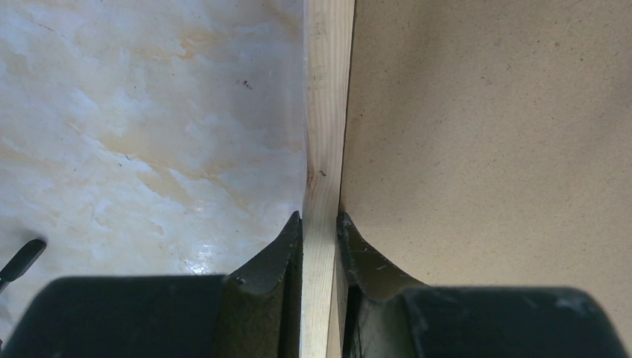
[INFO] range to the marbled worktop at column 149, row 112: 13.7 centimetres
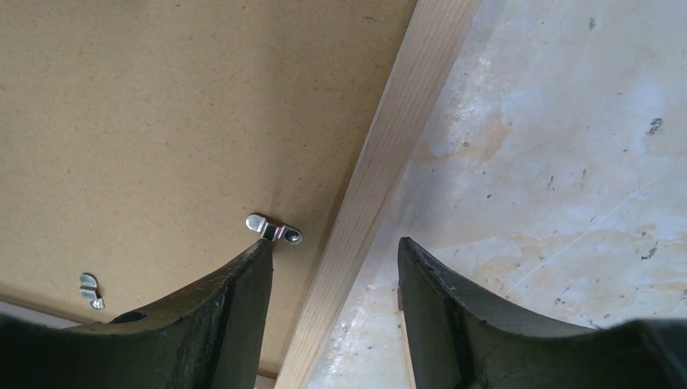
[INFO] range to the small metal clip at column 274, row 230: 14.7 centimetres
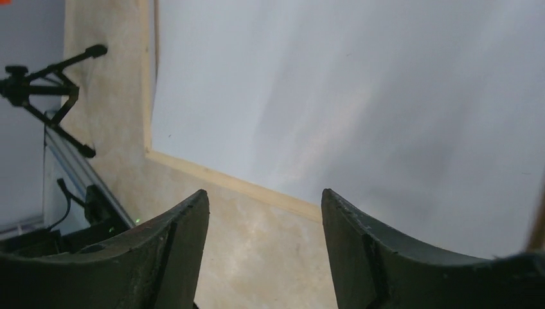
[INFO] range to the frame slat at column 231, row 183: 25.8 centimetres
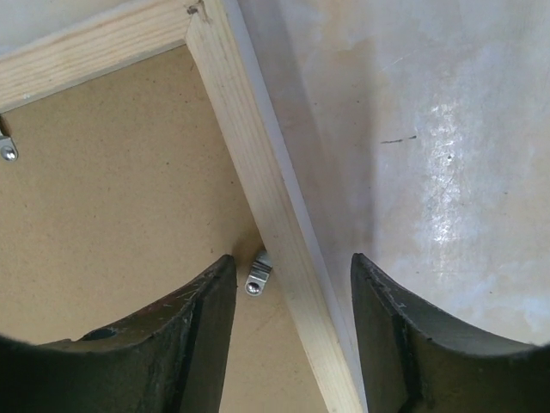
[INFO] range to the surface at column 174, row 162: 15.3 centimetres
